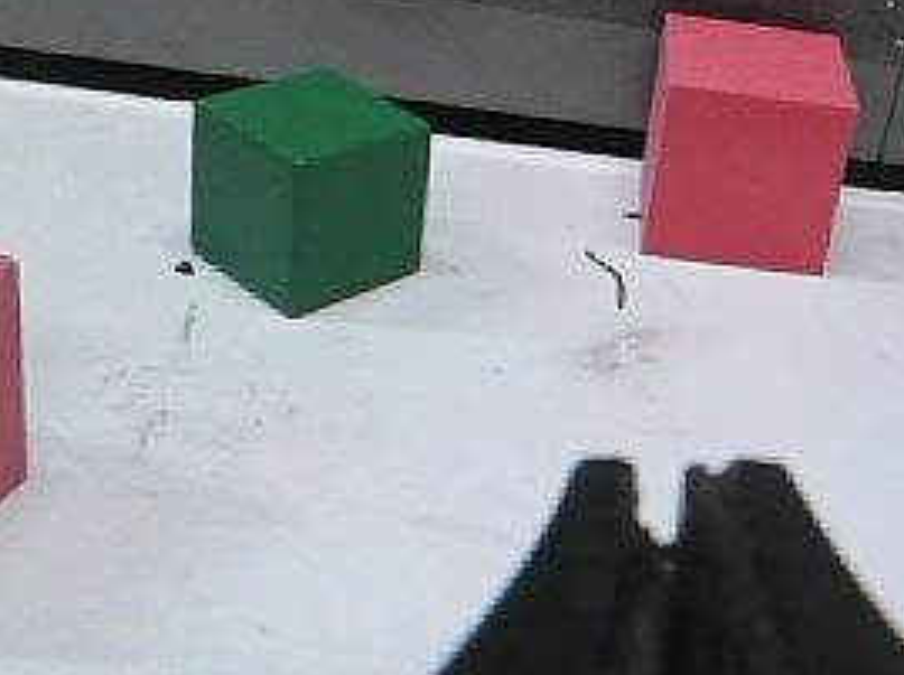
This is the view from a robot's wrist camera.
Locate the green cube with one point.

(310, 186)

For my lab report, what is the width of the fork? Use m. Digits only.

fork not found

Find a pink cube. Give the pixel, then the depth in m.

(747, 139), 0.503 m

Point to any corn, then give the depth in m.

not found

